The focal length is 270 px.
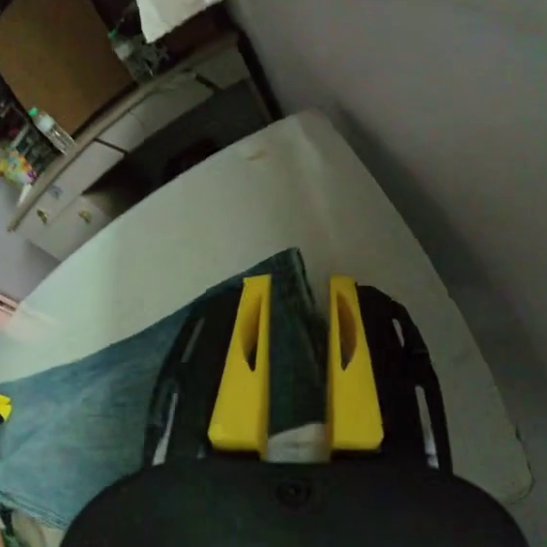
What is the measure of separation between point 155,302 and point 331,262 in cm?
19.2

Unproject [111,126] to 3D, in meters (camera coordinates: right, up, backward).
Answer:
(-0.674, 0.598, -0.927)

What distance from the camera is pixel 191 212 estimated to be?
0.317 metres

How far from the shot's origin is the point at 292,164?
0.285m

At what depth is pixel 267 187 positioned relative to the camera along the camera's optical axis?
28.4 centimetres

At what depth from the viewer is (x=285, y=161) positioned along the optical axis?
0.955 ft

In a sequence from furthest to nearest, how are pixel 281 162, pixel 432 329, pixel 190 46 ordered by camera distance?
pixel 190 46 > pixel 281 162 > pixel 432 329

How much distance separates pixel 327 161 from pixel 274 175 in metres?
0.058

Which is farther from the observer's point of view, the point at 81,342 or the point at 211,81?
the point at 211,81

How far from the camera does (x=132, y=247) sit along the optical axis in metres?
0.340

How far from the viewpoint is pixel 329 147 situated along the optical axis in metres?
0.276

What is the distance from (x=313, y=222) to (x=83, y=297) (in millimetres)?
344

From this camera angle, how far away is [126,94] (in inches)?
37.20

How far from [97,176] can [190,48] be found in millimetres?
691

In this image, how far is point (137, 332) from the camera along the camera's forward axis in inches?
10.78

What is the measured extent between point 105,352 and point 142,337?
0.221 ft

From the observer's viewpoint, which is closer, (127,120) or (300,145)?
(300,145)

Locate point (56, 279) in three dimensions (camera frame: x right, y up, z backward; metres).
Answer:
(-0.398, -0.009, -0.415)

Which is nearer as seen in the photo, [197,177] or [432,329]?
[432,329]

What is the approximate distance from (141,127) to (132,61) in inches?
11.79

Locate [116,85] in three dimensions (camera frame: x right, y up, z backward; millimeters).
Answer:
(-715, 825, -942)

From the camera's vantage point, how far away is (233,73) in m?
0.894

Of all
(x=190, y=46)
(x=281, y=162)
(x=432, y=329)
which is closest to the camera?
(x=432, y=329)
